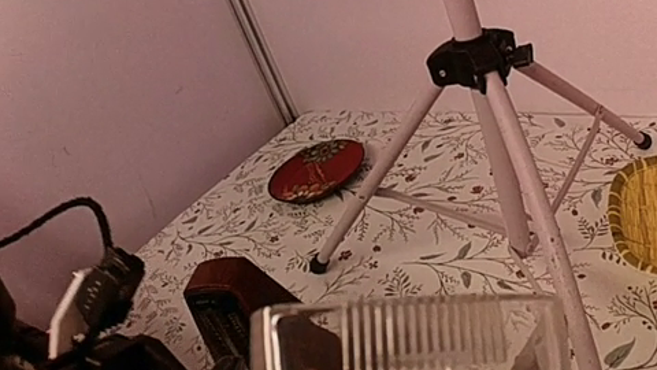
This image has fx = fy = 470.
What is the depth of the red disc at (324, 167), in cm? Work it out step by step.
Real span ~ 15.7 cm
Opposite edges: (272, 194), (363, 148)
Span in the image = sqrt((363 - 272)**2 + (194 - 148)**2) = 102 px
Distance = focal length * real span / span in the image = 470 * 15.7 / 102 = 72.3 cm
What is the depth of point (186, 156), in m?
0.849
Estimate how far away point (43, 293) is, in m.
0.635
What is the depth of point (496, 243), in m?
0.464
